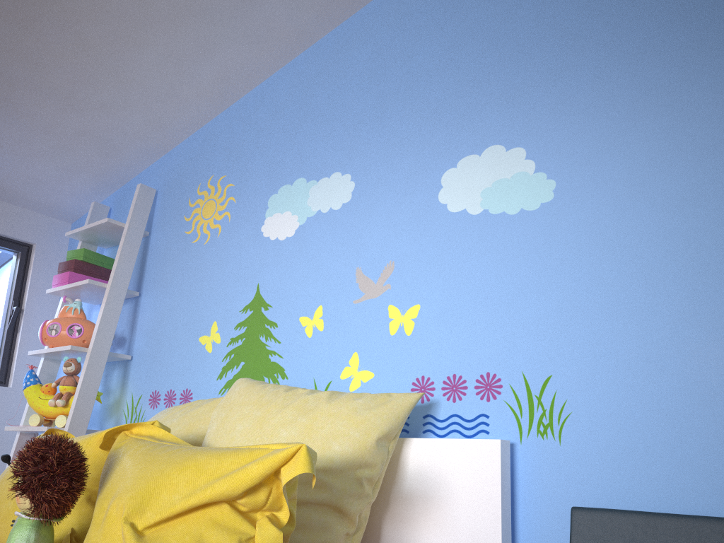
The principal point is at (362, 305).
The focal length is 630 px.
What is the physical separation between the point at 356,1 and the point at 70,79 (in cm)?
108

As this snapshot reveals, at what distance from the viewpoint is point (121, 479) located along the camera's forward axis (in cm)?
127

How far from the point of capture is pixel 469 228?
1.71m

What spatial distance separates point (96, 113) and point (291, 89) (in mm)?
801

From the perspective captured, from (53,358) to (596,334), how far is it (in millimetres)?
2179

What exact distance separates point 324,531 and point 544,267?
2.68 ft

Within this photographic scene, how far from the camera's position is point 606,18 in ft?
5.24

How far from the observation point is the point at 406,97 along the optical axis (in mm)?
1959

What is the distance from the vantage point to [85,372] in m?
2.37

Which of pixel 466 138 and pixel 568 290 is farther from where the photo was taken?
pixel 466 138

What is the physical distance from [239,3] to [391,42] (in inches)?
20.7

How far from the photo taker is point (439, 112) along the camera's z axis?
1.87 m

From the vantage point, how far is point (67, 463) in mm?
1251

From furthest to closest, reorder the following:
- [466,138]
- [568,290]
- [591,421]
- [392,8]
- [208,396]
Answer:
[208,396] → [392,8] → [466,138] → [568,290] → [591,421]

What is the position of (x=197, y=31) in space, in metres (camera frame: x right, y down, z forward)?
(-0.57, -0.95, 2.17)

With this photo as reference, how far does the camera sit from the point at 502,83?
1748 mm

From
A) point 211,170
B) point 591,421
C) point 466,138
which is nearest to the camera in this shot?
point 591,421

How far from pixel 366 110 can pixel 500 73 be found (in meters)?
0.48

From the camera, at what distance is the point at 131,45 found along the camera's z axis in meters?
2.18

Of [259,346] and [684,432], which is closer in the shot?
[684,432]

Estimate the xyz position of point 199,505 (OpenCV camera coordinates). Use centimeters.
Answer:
(-30, 37, 115)

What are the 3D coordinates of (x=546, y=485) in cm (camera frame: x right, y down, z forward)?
(42, 41, 144)

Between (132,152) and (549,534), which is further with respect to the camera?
(132,152)
